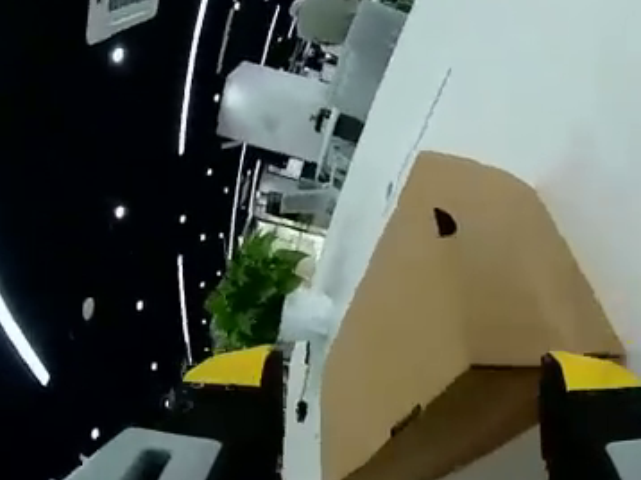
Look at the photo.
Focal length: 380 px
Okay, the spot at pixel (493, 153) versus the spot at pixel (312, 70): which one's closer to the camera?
the spot at pixel (493, 153)

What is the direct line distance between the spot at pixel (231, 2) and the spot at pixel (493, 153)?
5672 millimeters

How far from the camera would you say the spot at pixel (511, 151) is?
285 millimeters

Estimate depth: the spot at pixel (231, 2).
4646 millimeters

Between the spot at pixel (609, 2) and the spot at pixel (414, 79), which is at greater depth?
the spot at pixel (414, 79)

